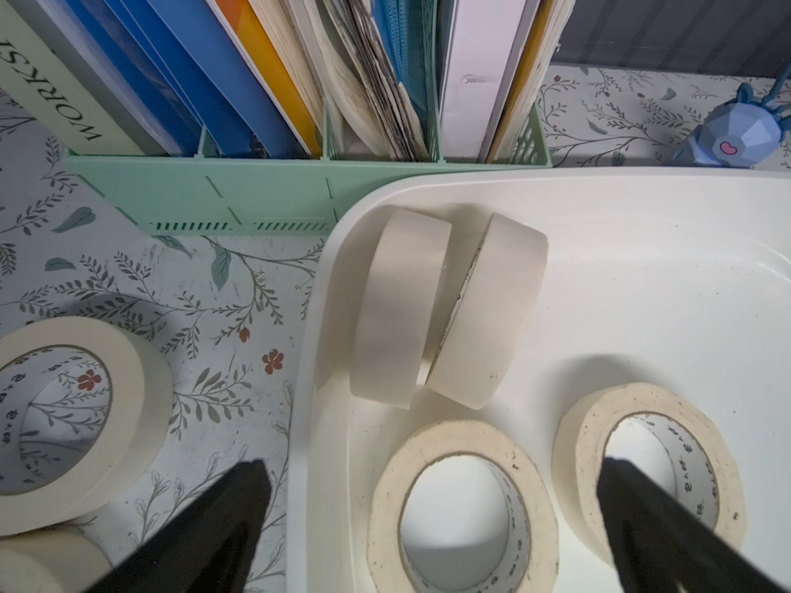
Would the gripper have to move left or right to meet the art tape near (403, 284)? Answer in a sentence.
To center on the art tape near (403, 284), the arm must translate left.
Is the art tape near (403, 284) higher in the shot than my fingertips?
Yes.
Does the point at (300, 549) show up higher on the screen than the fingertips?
No.
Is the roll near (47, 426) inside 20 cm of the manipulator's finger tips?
No.
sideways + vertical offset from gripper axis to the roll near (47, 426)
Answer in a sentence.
Aligning the claw with the roll near (47, 426) in the gripper frame takes 263 mm to the left and 107 mm down.
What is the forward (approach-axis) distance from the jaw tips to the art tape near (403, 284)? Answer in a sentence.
The fingertips would draw level with the art tape near (403, 284) after a forward move of 100 mm.
